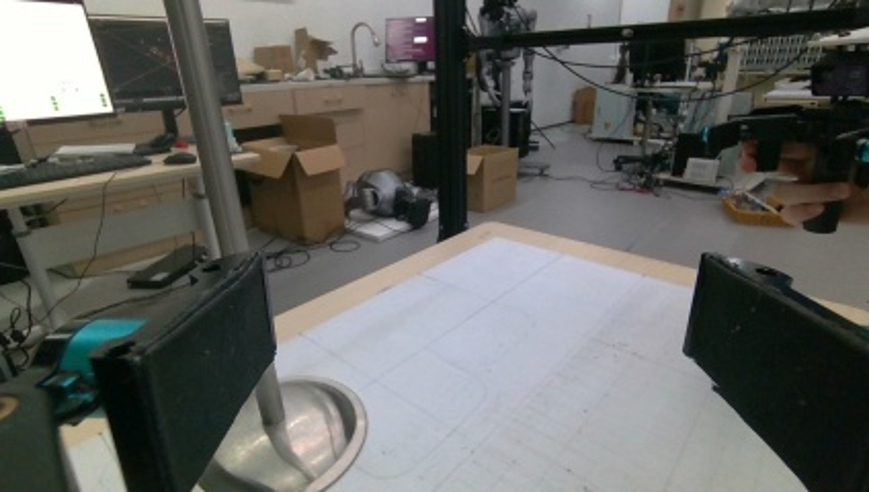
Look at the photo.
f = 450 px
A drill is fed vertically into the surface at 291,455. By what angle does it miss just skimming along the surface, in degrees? 82
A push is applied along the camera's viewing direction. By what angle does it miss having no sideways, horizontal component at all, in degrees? 70
